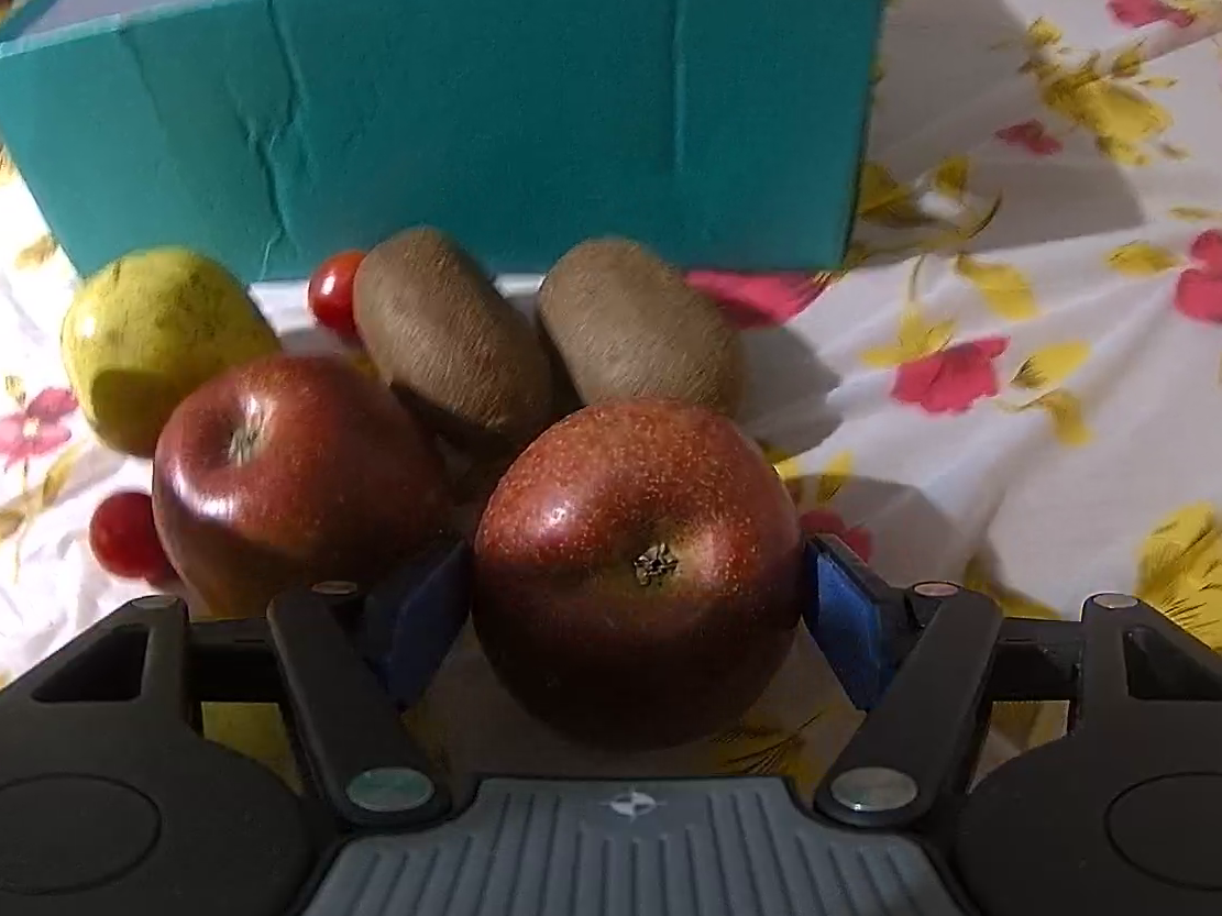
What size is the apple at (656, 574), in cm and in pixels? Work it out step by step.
Real size ≈ 5.1 cm
Opposite edges: (473, 574), (803, 574)
Size in the image = 803 - 473 = 330 px
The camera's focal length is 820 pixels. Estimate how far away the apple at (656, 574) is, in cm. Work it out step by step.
Distance from the camera = focal length × real size / size in the image = 820 × 5.1 / 330 = 12.7 cm
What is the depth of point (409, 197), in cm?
23.3
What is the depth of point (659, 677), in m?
0.11
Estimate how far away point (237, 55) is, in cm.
19.2
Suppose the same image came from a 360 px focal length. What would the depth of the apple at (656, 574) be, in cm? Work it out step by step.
Distance from the camera = focal length × real size / size in the image = 360 × 5.1 / 330 = 5.6 cm
